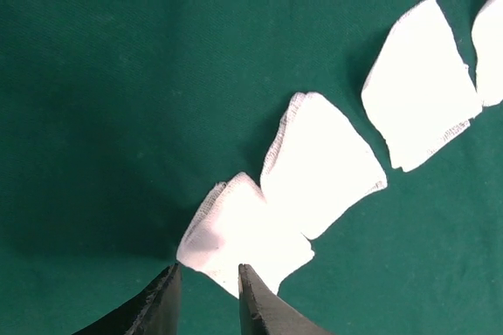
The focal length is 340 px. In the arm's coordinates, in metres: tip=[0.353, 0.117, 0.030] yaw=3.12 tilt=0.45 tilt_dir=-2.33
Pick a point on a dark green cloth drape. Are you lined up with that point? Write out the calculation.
Dark green cloth drape: pixel (96, 115)
Going straight down, the gripper lands at: (203, 252)
Offset right in the picture ~ -0.036 m
Offset up in the picture ~ 0.066 m
Picture right, in the arm's axes = (cos(yaw), sin(yaw)) = (cos(3.12), sin(3.12)) = (-1.000, 0.022)
Picture up, in the arm's axes = (-sin(yaw), cos(yaw)) = (-0.022, -1.000)
Move = offset right * picture right + offset up * picture up = -0.036 * (-1.000, 0.022) + 0.066 * (-0.022, -1.000) = (0.035, -0.067) m
Target = tip + move = (0.353, 0.117) + (0.035, -0.067) = (0.388, 0.050) m
Distance to move = sqrt(0.035**2 + (-0.067)**2) = 0.076 m
Lined up (within 0.02 m)? 0.076 >= 0.02, so no
